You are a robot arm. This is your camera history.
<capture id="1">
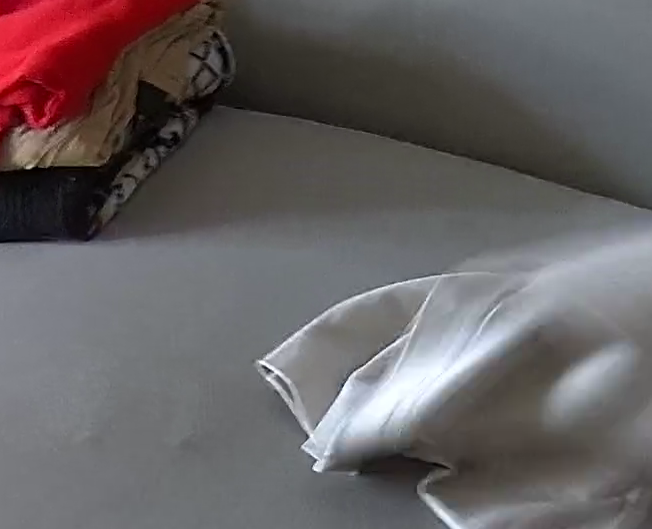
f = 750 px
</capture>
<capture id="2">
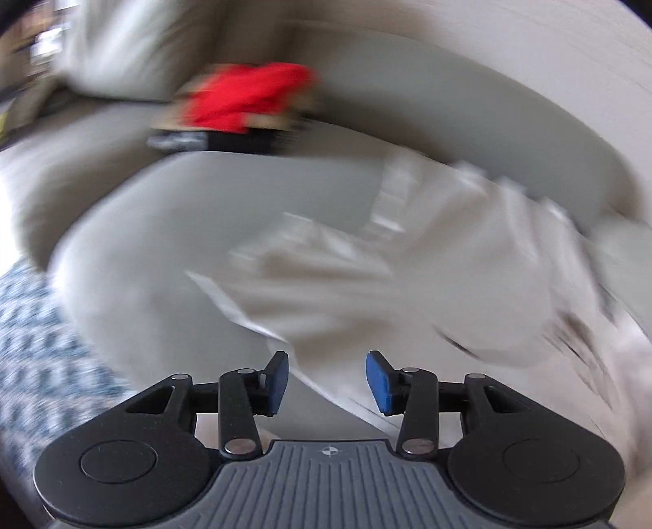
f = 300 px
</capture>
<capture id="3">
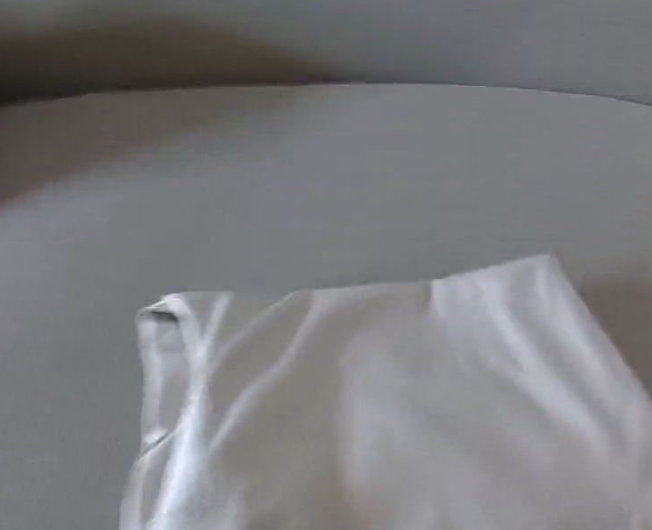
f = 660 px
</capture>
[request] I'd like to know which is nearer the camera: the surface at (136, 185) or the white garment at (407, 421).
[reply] white garment at (407, 421)
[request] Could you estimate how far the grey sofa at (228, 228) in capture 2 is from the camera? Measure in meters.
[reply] 0.313
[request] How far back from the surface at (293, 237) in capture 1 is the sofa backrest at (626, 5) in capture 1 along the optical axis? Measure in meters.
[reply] 0.098
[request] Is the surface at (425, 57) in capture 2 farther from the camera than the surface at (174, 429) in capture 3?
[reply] Yes
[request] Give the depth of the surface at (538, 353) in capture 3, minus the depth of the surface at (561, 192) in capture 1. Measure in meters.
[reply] -0.212
